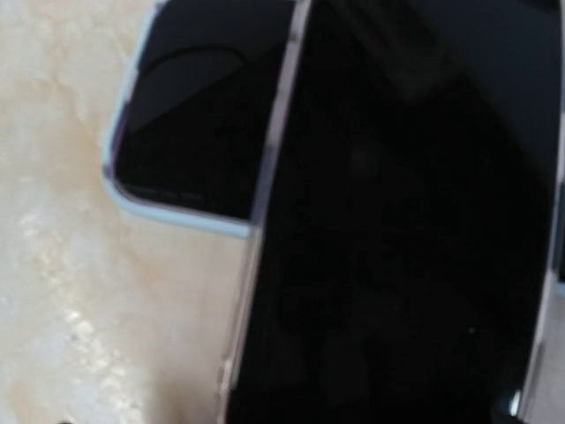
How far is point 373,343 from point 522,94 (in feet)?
0.24

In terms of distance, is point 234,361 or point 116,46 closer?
point 234,361

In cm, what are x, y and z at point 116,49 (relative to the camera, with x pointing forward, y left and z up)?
(14.0, 5.4, 5.4)

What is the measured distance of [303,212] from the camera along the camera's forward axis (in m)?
0.10

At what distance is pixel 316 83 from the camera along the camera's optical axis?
10.9cm

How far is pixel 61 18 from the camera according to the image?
144 mm

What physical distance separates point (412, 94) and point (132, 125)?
2.98 inches

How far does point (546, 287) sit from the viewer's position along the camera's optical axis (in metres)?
0.10

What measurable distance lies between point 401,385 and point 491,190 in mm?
51

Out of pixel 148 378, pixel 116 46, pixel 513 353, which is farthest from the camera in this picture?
pixel 116 46

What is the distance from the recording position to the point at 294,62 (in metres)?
0.11

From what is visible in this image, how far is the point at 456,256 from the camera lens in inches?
3.95

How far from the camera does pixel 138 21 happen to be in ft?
0.47

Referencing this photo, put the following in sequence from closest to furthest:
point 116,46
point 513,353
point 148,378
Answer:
point 513,353
point 148,378
point 116,46

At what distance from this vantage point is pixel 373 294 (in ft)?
0.33

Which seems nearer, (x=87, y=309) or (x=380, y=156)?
(x=380, y=156)

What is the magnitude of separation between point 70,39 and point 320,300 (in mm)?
122

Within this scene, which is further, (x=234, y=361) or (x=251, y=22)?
(x=251, y=22)

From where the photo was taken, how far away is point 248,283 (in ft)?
0.34

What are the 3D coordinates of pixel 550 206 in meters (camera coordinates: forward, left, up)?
(0.100, -0.067, 0.002)

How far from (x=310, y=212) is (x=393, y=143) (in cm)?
2.6

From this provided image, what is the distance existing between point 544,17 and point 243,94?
87mm

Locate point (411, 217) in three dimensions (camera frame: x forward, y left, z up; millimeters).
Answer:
(102, -31, -1)
